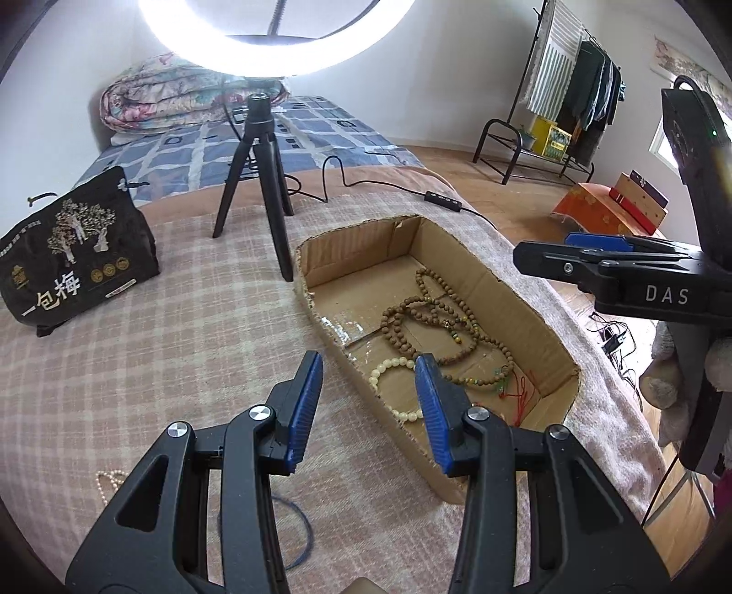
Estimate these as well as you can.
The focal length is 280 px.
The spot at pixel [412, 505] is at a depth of 17 cm.
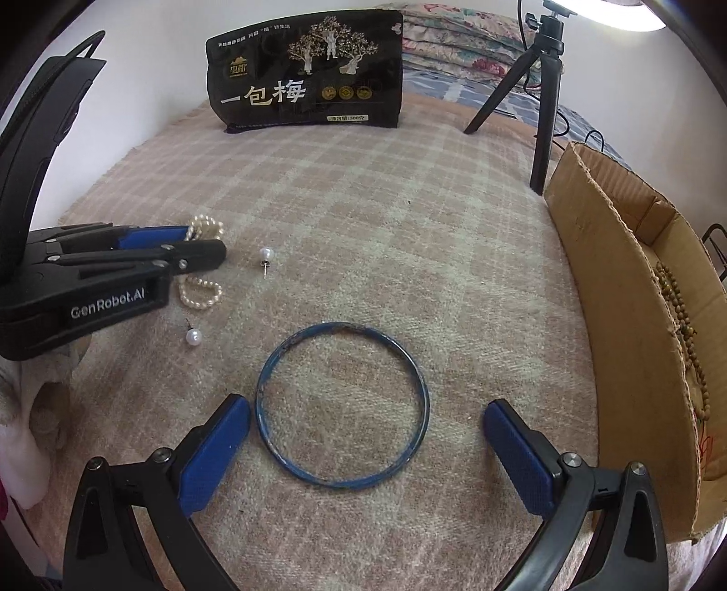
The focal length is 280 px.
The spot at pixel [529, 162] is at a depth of 24 cm.
